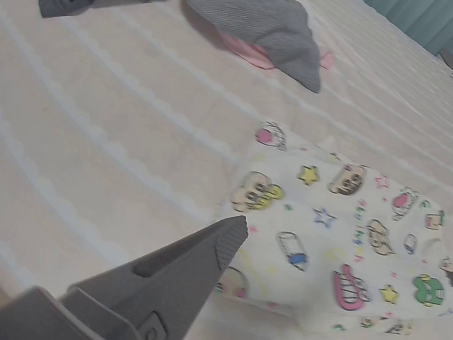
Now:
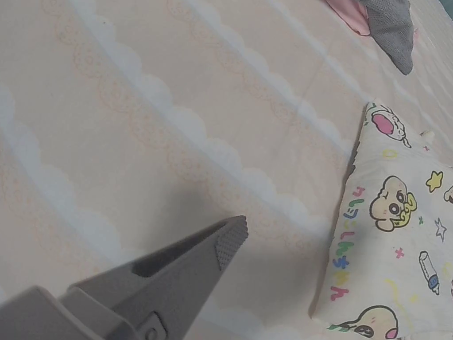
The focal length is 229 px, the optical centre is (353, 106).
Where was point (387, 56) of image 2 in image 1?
[295, 81]
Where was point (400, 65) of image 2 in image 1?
[309, 86]
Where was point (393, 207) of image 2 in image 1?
[250, 194]
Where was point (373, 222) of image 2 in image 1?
[232, 206]
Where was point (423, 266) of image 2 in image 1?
[283, 244]
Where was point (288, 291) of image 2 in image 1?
hidden
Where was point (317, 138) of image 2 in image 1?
[208, 154]
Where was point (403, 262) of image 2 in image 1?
[256, 237]
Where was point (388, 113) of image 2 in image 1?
[272, 127]
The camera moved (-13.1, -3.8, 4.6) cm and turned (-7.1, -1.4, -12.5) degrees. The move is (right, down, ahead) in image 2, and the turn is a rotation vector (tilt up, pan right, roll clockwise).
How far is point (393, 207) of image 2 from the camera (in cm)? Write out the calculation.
Match in image 1: (250, 194)
Lens distortion: too large to triangulate
Estimated depth: about 15.7 cm
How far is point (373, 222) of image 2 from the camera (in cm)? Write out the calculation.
Match in image 1: (232, 206)
Lens distortion: too large to triangulate
Estimated depth: about 14.7 cm
